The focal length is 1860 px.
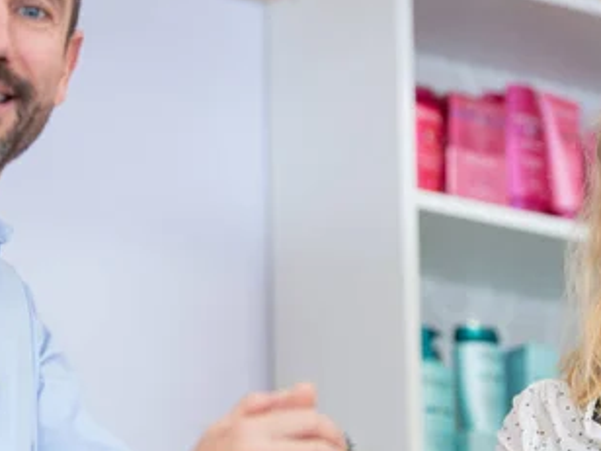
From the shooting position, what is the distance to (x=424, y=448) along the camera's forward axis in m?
2.45

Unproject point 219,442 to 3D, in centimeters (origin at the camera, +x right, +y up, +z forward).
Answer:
(-5, -14, 118)

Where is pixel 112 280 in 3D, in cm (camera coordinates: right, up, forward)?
(-26, -7, 253)

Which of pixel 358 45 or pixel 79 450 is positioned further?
pixel 358 45

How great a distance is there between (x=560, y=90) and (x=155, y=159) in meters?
0.74

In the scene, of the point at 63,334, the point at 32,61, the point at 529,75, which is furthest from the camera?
the point at 529,75

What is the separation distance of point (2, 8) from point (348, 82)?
103 cm

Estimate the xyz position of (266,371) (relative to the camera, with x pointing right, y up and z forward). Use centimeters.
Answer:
(-5, -21, 266)

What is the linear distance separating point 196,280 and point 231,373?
141mm

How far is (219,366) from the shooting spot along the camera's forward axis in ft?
8.57

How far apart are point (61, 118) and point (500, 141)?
63cm

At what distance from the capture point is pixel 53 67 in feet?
5.41

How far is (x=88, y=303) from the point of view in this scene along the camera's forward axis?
8.23ft

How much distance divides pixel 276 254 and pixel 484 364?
13.3 inches

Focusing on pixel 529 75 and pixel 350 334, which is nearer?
pixel 350 334

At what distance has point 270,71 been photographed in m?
2.75

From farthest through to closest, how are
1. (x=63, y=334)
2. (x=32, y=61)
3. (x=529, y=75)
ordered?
(x=529, y=75)
(x=63, y=334)
(x=32, y=61)

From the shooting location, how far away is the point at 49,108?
5.38ft

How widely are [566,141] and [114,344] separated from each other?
2.44 ft

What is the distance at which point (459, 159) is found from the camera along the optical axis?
260 cm

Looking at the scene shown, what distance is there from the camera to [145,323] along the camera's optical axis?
256 centimetres

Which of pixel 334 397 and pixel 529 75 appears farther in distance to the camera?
pixel 529 75

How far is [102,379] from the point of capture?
98.5 inches
